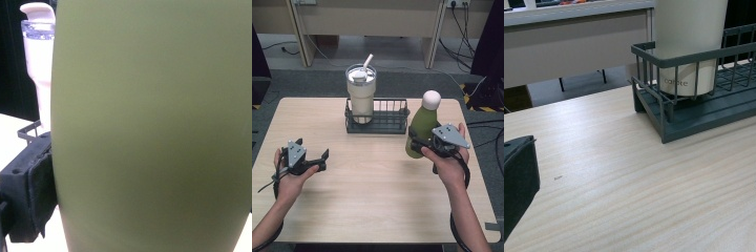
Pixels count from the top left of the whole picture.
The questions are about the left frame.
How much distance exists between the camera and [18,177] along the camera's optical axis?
0.066 metres

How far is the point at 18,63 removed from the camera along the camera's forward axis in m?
1.466

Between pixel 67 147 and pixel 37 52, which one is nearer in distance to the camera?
pixel 67 147

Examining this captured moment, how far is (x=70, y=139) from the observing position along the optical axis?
61 millimetres

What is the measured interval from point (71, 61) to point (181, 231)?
5.4 cm

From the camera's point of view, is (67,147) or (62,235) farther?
(62,235)

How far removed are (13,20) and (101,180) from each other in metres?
1.572

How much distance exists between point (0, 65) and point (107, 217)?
5.261 feet

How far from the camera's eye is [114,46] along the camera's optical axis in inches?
1.99

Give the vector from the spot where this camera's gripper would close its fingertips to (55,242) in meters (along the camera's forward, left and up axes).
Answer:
(0.179, 0.100, -0.142)

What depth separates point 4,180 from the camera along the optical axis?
0.067 meters

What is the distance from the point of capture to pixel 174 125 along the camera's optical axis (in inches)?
2.07

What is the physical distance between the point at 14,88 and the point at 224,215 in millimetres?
1695

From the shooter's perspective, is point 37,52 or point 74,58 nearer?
point 74,58

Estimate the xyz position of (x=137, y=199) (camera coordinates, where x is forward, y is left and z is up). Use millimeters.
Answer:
(60, -3, -19)

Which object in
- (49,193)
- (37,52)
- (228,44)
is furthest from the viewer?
(37,52)

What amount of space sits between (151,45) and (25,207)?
0.059 m

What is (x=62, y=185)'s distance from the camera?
71mm

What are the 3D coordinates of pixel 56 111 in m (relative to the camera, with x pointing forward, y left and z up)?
(0.063, 0.019, 0.004)

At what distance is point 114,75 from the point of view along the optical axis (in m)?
0.052

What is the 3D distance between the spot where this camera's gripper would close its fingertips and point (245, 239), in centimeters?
28.9

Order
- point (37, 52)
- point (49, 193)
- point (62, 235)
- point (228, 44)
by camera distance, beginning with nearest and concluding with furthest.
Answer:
point (228, 44), point (49, 193), point (37, 52), point (62, 235)

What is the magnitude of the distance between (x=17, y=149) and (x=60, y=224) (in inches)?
9.24

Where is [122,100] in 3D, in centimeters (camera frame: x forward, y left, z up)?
(5.3, 0.1, 0.6)

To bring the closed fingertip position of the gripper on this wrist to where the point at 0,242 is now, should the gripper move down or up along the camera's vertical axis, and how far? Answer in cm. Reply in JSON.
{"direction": "down", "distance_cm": 1.8}

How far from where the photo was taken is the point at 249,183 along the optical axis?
2.41 inches

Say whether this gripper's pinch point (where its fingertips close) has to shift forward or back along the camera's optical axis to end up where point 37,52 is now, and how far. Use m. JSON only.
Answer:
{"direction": "forward", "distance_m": 0.154}
